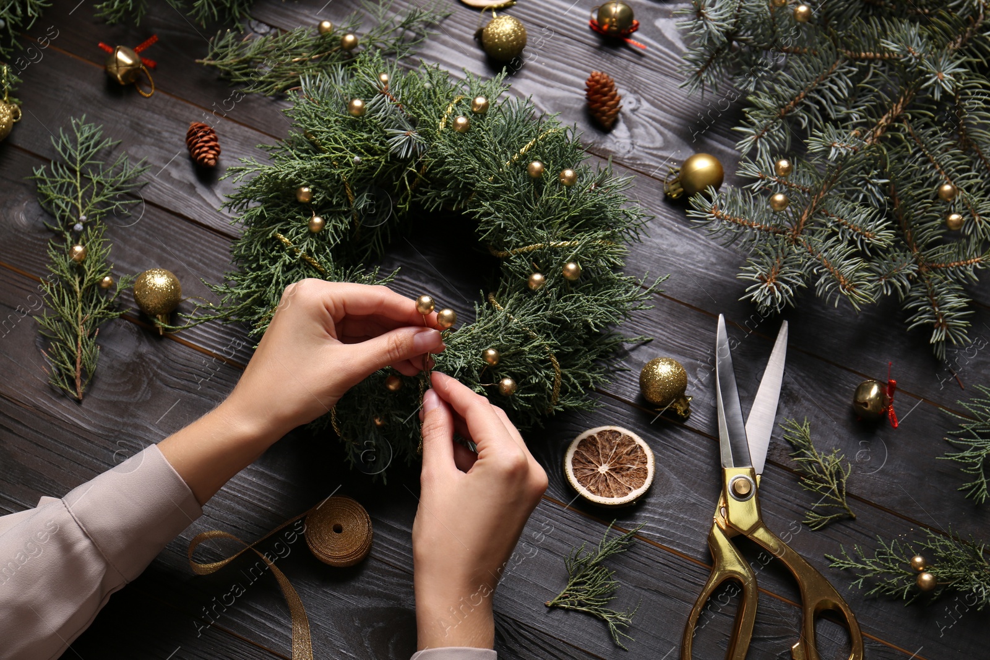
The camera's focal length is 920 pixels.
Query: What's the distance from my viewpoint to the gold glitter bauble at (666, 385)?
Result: 0.598 m.
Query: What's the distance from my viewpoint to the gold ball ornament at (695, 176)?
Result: 0.631 m.
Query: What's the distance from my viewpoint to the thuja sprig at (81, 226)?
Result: 0.626 m.
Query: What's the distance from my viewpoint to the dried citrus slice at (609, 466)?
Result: 0.605 m.
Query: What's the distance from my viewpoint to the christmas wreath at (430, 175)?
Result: 0.590 m.
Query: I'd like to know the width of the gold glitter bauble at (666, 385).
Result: 0.033 m.
